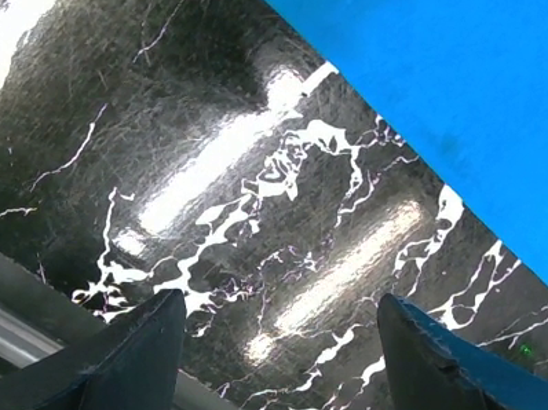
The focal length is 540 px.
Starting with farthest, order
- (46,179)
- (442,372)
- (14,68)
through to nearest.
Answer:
(46,179) > (14,68) > (442,372)

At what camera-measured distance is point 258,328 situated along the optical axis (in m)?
0.300

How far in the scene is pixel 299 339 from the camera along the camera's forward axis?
30.8 cm

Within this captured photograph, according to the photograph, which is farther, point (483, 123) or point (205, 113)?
point (483, 123)

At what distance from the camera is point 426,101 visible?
0.258 metres

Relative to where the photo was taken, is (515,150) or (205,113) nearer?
(205,113)

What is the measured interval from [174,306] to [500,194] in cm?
21.2

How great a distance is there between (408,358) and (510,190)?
0.199m

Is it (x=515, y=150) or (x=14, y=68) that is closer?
(x=14, y=68)

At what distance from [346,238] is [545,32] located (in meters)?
0.138

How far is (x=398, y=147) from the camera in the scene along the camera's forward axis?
0.267 meters

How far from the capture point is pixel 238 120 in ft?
0.821

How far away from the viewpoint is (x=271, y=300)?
0.965ft

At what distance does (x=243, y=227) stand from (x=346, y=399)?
5.57 inches

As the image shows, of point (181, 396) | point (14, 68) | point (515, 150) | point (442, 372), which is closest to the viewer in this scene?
point (442, 372)

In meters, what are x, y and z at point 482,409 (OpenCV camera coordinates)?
(0.030, 0.029, 0.073)

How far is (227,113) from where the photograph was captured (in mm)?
248

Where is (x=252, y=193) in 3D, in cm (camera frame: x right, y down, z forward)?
(-1.0, -0.5, 26.6)

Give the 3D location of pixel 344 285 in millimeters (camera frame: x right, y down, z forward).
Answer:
(40, 45, 297)

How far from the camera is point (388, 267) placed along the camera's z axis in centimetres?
29.6

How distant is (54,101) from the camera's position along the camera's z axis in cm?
23.5

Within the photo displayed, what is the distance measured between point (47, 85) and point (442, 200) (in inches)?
7.81

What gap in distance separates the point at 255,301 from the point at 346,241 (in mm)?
60
